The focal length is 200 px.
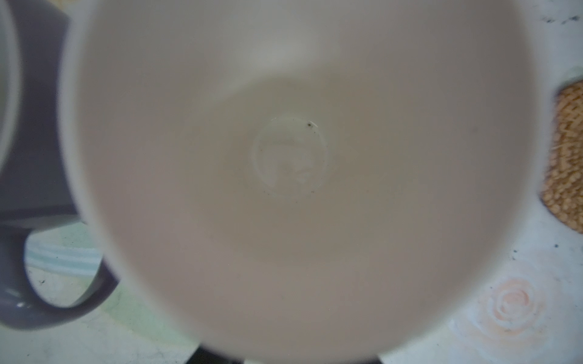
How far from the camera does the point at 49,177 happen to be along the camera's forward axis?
61 mm

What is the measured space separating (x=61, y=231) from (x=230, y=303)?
0.596 feet

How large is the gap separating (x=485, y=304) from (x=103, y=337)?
27.5cm

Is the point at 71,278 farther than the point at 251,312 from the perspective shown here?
Yes

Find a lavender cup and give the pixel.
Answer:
[31,126]

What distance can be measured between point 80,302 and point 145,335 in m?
0.092

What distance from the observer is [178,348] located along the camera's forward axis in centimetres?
14.7

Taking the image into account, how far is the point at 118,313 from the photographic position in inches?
5.78

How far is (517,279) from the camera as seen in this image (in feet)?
0.480

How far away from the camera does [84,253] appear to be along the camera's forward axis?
5.80 inches

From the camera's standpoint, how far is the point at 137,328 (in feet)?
0.482

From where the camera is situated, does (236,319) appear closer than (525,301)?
Yes

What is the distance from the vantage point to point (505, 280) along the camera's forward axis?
0.480ft

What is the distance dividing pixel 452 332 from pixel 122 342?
0.773 ft

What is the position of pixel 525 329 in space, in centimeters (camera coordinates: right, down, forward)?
(17.2, 10.2, 14.6)

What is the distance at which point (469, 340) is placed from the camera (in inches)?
5.75

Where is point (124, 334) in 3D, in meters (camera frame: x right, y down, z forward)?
(-0.114, 0.107, 0.147)

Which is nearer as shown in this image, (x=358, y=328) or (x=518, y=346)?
(x=358, y=328)
